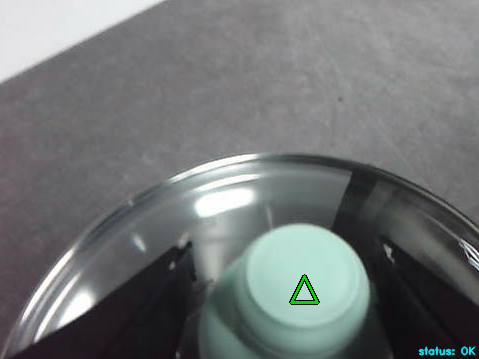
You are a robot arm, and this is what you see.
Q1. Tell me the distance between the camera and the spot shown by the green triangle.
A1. roughly 9.7 centimeters

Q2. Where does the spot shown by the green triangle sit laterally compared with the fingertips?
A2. right by 0.3 centimeters

